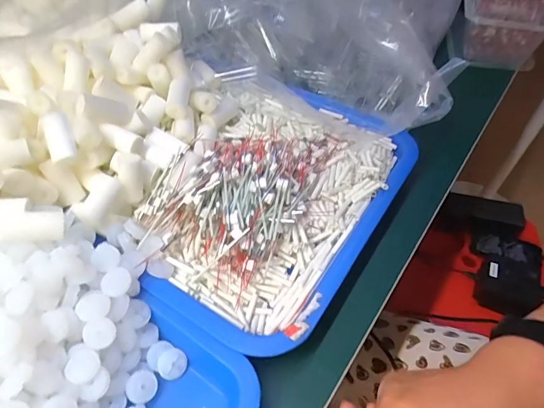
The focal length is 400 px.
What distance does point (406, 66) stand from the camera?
444 millimetres

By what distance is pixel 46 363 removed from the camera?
254 millimetres

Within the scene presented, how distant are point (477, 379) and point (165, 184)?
0.288 meters

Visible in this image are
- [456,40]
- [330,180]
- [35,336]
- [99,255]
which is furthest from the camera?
[456,40]

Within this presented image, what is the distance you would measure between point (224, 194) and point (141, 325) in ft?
0.412

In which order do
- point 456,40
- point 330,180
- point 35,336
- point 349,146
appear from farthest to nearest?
point 456,40 > point 349,146 > point 330,180 > point 35,336

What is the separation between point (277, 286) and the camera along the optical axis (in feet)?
1.109

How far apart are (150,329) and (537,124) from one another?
3.913 ft

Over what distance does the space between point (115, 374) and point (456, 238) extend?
59.5 centimetres

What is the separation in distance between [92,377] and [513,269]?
0.604 meters

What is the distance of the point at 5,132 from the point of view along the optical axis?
0.307 m

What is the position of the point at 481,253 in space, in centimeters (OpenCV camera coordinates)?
(35.8, 8.4, 67.9)

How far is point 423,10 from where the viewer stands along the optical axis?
0.628 metres

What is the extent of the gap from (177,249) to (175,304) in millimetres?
58

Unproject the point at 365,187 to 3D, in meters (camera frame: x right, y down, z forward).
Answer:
(0.090, -0.016, 0.382)

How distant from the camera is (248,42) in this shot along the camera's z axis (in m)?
0.491

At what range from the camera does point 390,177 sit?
1.313 feet

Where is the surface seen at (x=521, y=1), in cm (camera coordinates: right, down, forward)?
(33.5, -27.2, 53.3)

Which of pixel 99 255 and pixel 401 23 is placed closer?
pixel 99 255

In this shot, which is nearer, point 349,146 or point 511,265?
point 349,146

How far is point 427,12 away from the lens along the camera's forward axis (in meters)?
0.634

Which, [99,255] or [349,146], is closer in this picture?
[99,255]

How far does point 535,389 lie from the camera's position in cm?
25.3
